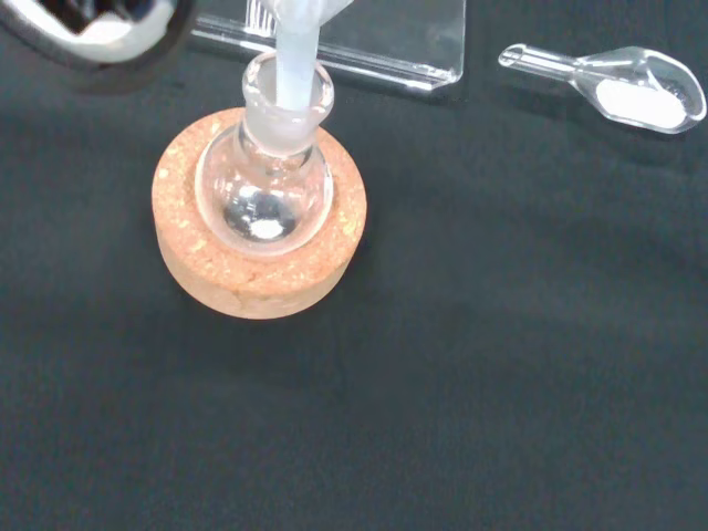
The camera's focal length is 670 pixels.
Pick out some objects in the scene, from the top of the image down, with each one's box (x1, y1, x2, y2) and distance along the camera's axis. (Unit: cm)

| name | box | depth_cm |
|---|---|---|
| clear plastic tray | [192, 0, 466, 93] | 32.9 |
| glass weighing funnel | [499, 44, 707, 134] | 33.9 |
| glass round-bottom flask | [195, 53, 334, 257] | 23.0 |
| cork ring stand | [152, 108, 366, 319] | 23.3 |

